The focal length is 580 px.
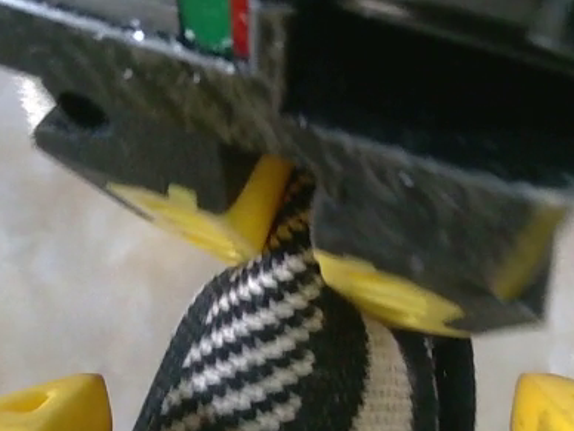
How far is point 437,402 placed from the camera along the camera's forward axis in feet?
0.343

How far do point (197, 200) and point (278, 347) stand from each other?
3.5cm

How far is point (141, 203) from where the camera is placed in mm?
73

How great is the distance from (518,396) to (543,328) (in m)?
0.082

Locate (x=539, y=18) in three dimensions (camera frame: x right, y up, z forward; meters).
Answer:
(0.014, 0.011, 0.031)

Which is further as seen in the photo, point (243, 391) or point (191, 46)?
point (243, 391)

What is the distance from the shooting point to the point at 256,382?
0.293ft

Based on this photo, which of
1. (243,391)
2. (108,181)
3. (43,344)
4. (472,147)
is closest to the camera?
(472,147)

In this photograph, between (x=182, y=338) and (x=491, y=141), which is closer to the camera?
(x=491, y=141)

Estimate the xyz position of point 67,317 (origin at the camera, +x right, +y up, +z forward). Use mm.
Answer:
(-48, -22, 129)

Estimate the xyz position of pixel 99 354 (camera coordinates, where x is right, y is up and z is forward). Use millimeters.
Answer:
(-41, -30, 130)

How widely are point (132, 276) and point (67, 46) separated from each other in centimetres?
9.7

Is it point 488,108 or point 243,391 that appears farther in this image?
point 243,391

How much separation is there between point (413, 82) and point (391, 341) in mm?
65

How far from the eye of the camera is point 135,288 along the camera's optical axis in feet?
0.442

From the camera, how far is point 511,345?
16.4 centimetres

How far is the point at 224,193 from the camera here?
6.2 cm

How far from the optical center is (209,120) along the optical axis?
1.74 inches

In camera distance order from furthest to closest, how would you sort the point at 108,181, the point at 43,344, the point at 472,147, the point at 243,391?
the point at 43,344, the point at 243,391, the point at 108,181, the point at 472,147

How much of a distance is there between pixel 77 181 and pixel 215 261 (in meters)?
0.037

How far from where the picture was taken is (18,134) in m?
0.133

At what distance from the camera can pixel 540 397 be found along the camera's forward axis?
0.086 m
